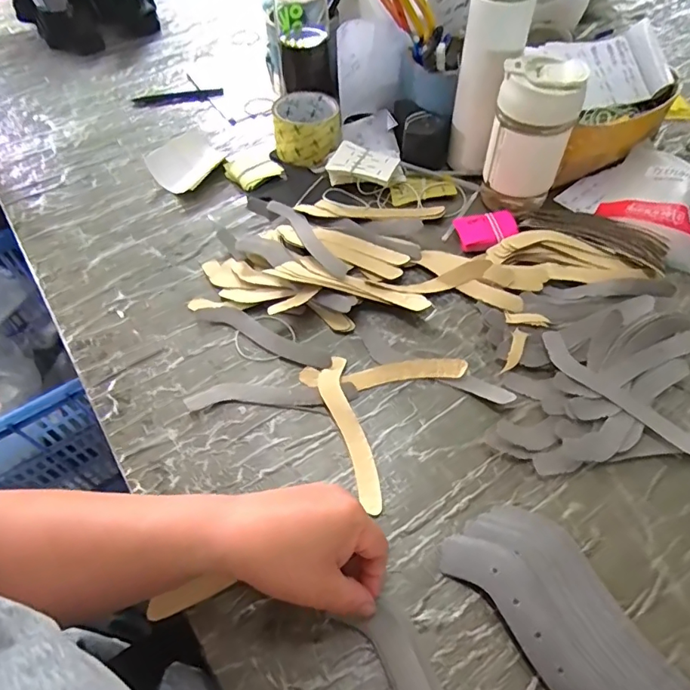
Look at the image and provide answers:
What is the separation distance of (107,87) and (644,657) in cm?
97.3

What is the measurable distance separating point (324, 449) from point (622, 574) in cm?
24.2

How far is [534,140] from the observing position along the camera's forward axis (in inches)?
19.96

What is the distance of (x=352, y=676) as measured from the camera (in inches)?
12.72

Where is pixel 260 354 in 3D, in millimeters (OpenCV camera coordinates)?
(-83, 9, 479)

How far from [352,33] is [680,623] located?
65.1 cm

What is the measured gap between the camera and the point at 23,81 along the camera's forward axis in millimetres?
819

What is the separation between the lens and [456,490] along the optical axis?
0.395 meters

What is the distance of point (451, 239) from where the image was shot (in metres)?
0.566

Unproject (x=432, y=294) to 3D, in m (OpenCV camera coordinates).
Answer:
(0.093, -0.053, 0.515)

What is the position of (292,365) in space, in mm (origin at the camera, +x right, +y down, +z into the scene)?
(-50, 19, 469)

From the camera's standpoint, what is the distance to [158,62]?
2.732ft

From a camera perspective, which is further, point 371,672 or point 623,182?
point 623,182

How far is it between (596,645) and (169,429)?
361mm

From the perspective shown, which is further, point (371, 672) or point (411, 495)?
point (411, 495)

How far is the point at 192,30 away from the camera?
2.955ft

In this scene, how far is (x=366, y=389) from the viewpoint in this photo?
45.4 cm

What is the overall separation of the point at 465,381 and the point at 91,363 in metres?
0.363

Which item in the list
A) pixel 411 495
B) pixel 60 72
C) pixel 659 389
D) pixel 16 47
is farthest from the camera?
pixel 16 47

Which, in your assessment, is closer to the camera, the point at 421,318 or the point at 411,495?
the point at 411,495

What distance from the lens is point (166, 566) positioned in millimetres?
300

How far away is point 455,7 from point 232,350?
0.527 m

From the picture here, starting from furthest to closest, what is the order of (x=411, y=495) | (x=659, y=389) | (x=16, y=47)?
(x=16, y=47) → (x=659, y=389) → (x=411, y=495)
